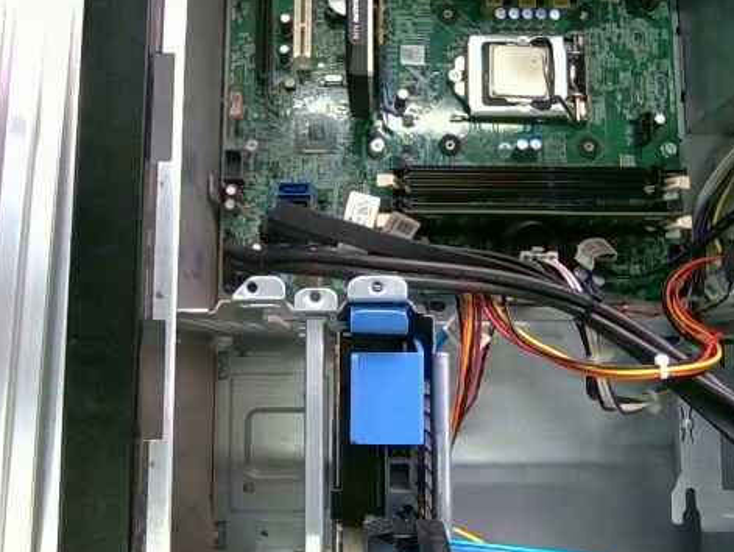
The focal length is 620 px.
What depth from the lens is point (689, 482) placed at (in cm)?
26.7

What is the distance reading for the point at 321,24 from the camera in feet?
1.110

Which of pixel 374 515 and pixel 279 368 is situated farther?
pixel 279 368

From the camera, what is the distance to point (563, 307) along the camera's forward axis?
26.1cm

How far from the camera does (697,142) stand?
34.5 centimetres

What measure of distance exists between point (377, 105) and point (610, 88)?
0.128 metres

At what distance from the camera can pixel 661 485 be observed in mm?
323

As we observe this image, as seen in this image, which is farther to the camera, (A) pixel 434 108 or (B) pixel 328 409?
(A) pixel 434 108

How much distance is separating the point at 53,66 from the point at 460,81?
232 mm

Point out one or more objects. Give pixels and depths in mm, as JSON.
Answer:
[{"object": "metal drive cage", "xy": [276, 449], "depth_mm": 321}, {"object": "disk", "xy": [387, 396], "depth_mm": 173}]

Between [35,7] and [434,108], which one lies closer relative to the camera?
[434,108]

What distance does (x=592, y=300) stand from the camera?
259 mm

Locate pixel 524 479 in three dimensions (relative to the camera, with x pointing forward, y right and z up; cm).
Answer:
(32.3, 8.4, -10.8)

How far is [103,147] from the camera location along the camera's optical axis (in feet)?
0.544

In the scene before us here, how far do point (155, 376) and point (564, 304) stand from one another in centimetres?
17.1

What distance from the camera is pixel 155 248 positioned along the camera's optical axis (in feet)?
0.555

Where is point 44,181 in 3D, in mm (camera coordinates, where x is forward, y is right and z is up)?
(346, -181, 53)

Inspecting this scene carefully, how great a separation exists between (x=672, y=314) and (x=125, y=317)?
0.239m
